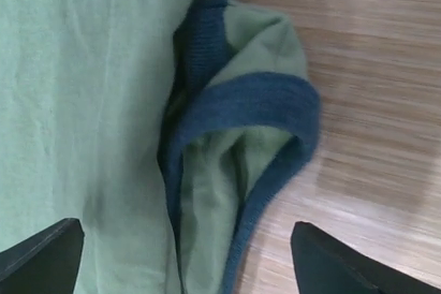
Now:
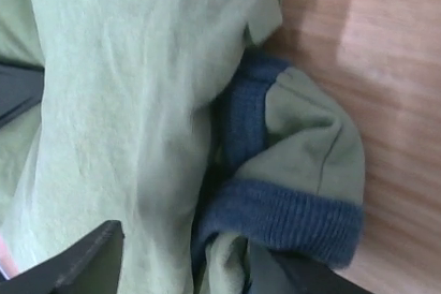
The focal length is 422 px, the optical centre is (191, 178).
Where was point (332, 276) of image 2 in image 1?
on the gripper
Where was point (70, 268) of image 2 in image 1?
on the gripper
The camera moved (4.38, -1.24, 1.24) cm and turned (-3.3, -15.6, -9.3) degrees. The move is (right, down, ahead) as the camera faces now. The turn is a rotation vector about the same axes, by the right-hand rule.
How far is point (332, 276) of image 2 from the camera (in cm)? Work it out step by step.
In image 1: it moves with the camera, so can't triangulate
Depth by eye ≈ 9.5 cm
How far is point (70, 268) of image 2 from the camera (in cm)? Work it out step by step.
In image 1: it moves with the camera, so can't triangulate
Depth by eye ≈ 9.8 cm
